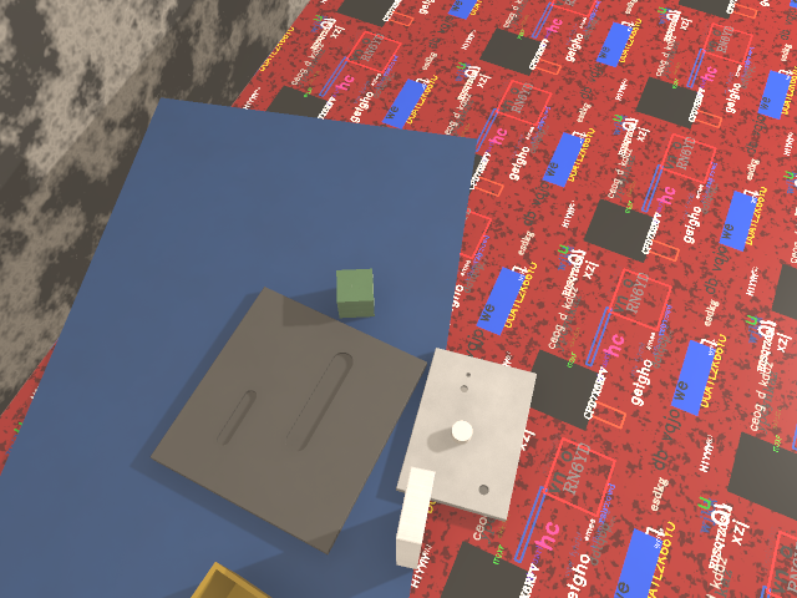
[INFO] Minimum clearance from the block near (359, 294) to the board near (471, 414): 2.8 inches
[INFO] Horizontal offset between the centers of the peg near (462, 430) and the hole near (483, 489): 2.1 inches
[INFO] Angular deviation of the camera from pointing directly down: 27°
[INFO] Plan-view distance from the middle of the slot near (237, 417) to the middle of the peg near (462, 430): 8.3 inches
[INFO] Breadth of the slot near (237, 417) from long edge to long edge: 0.5 inches
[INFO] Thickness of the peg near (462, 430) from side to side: 0.8 inches
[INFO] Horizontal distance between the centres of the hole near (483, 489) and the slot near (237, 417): 9.3 inches
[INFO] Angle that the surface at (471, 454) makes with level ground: 0°
